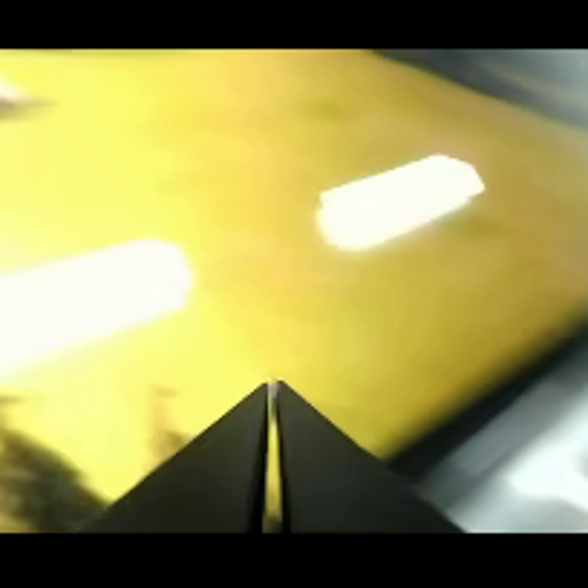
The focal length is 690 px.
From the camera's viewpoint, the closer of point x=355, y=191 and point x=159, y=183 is point x=159, y=183.
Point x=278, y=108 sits 65 cm from the camera.
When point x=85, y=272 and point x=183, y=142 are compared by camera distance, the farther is point x=183, y=142.
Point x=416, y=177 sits 74 cm from the camera.
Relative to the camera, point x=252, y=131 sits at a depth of 62 cm.
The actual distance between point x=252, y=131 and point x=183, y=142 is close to 8 cm.
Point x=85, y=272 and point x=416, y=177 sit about 39 cm from each other.
